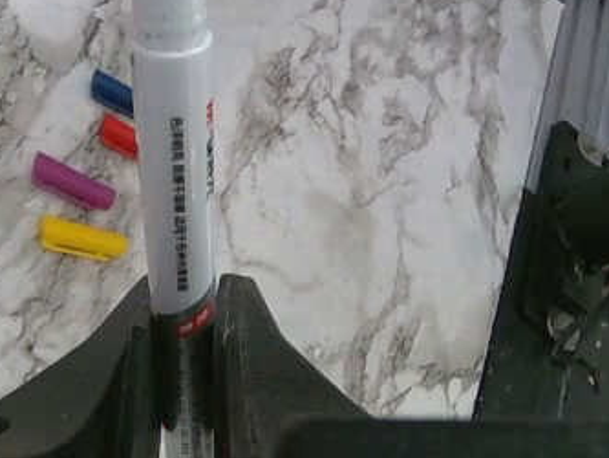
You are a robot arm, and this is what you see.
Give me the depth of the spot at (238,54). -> Approximately 16.9 inches.
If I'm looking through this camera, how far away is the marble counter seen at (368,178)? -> 18.0 inches.
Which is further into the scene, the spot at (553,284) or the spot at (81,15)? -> The spot at (553,284) sits farther back.
